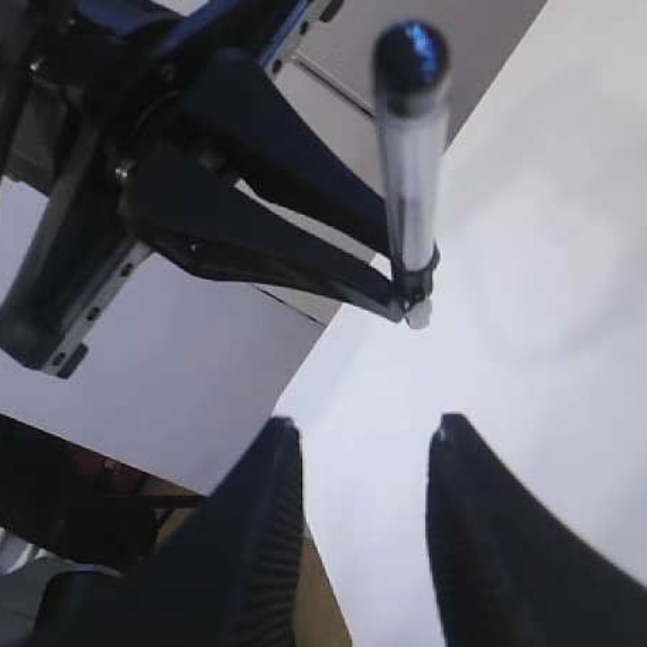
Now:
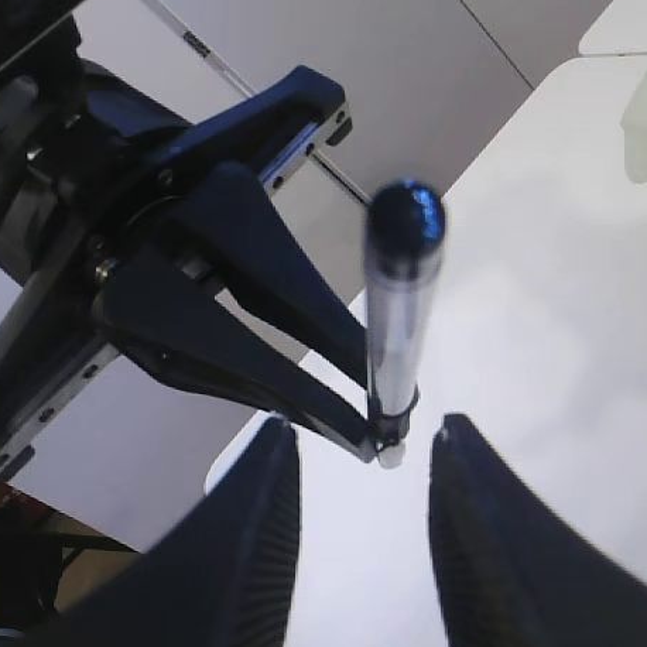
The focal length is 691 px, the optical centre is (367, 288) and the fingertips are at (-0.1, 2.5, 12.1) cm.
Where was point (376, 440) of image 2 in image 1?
[403, 299]
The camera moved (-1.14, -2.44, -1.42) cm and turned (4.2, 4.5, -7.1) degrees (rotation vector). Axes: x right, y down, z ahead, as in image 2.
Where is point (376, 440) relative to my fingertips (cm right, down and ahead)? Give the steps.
In image 1: (403, 299)
Lens distortion: small
With the camera's turn undone = (403, 299) rotated by (-4.2, -4.5, 7.1) degrees = (344, 351)
Shift in y = 351 - 440 = -89 px
Pixels from centre = 351 - 288 = 63 px
Depth = (focal length * move down - pixels from centre * move ahead) / shift = (691 * (-2.44) - 63 * (-1.42)) / (-89) = (-1686.04 - (-89.46)) / (-89) = -1596.58 / (-89) = 17.9 cm
Right of the camera = (x - centre x) * depth / focal length = (376 - 367) * 17.9 / 691 = 0.2 cm
Down from the camera = (y - centre y) * depth / focal length = (440 - 288) * 17.9 / 691 = 3.9 cm
From the fingertips = (right, down, depth) - fingertips = (0.2, 3.9, 17.9) - (-0.1, 2.5, 12.1) = (0.3, 1.4, 5.8) cm
Is that point where the fingertips would close? no
